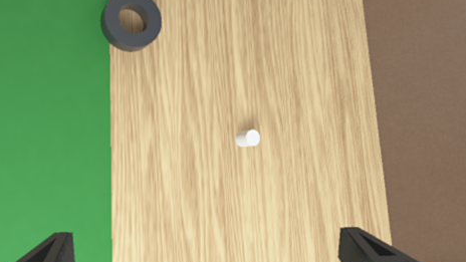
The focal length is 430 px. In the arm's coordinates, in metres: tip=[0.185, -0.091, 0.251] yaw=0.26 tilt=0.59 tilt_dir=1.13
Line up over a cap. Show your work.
Cap: pixel (247, 139)
Spot straight below the gripper: (68, 198)
Error right in the image ≈ 0.181 m
Error up in the image ≈ 0.054 m
Image right, in the arm's axes = (cos(yaw), sin(yaw)) = (cos(0.26), sin(0.26)) = (0.966, 0.257)
Image up, in the arm's axes = (-sin(yaw), cos(yaw)) = (-0.257, 0.966)
Move = error right × image right + error up × image up = 0.181 × (0.966, 0.257) + 0.054 × (-0.257, 0.966) = (0.161, 0.099) m
Goal = tip + move = (0.185, -0.091) + (0.161, 0.099) = (0.346, 0.008) m
Distance to move = √(0.161² + 0.099²) = 0.189 m
Already lined up (within 0.02 m)? 0.189 ≥ 0.02, so no
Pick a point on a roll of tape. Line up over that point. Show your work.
Roll of tape: pixel (140, 8)
Spot straight below the gripper: (68, 198)
Error right in the image ≈ 0.065 m
Error up in the image ≈ 0.187 m
Image right, in the arm's axes = (cos(yaw), sin(yaw)) = (cos(0.26), sin(0.26)) = (0.966, 0.257)
Image up, in the arm's axes = (-sin(yaw), cos(yaw)) = (-0.257, 0.966)
Move = error right × image right + error up × image up = 0.065 × (0.966, 0.257) + 0.187 × (-0.257, 0.966) = (0.015, 0.197) m
Goal = tip + move = (0.185, -0.091) + (0.015, 0.197) = (0.200, 0.106) m
Distance to move = √(0.015² + 0.197²) = 0.198 m
Already lined up (within 0.02 m)? 0.198 ≥ 0.02, so no
